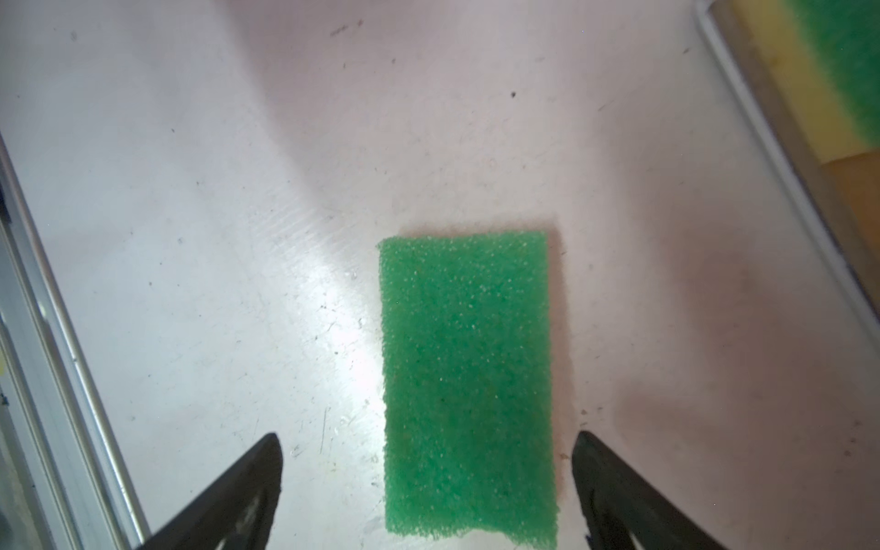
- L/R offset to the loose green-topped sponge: right: 1.9 cm
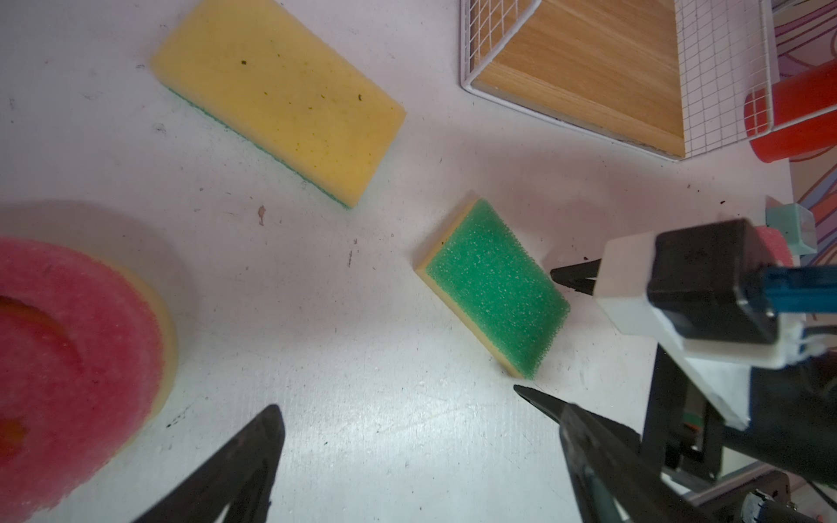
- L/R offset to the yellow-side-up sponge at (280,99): left: 7.7 cm
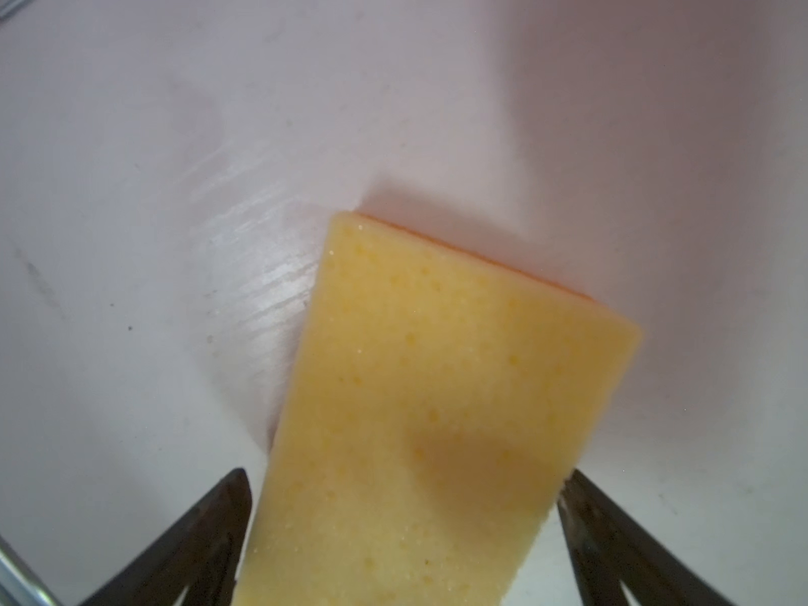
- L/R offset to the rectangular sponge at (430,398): right: 0.6 cm
